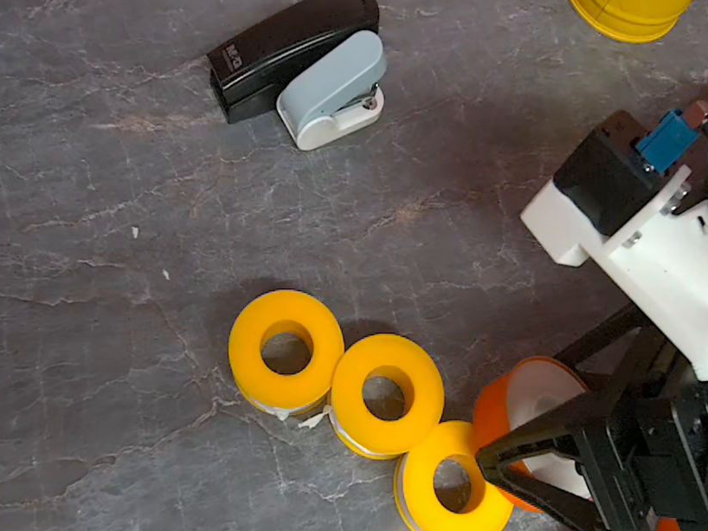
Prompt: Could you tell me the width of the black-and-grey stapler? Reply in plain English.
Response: About 9.6 cm across.

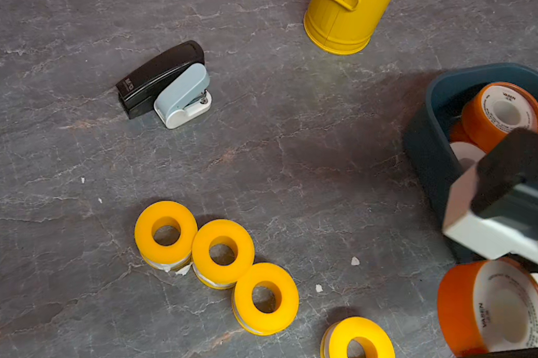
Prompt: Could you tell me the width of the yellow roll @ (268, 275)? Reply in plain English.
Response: About 6.1 cm across.

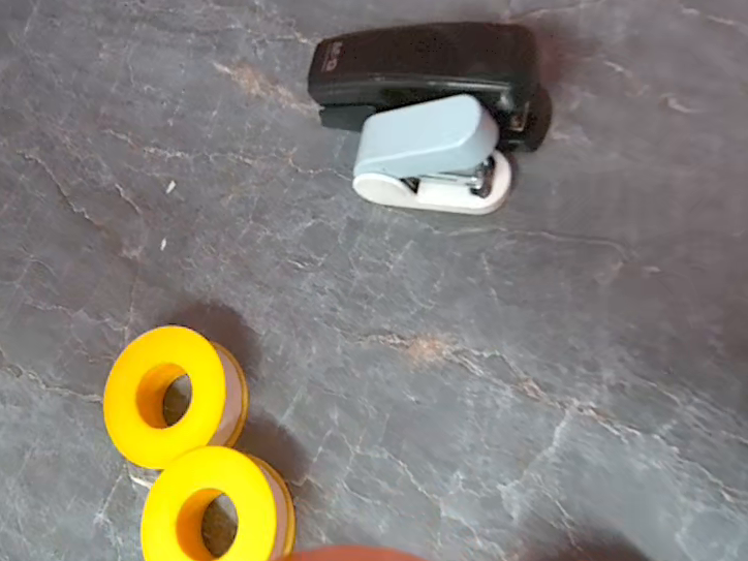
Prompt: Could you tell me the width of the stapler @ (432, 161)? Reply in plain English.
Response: About 6.4 cm across.

